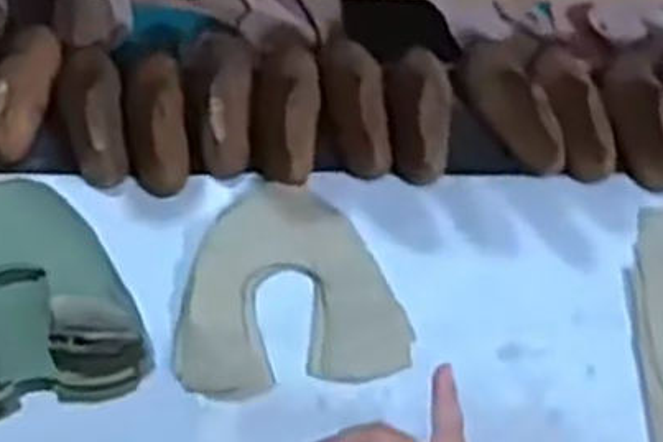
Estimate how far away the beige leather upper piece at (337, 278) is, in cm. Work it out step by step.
Edge pixels: (173, 333), (414, 335)
Actual span: about 18.8 cm
Span in the image = sqrt((414 - 173)^2 + (335 - 333)^2) = 241 px
Focal length: about 1090 px
Distance from the camera = focal length * actual span / span in the image = 1090 * 18.8 / 241 = 85.0 cm
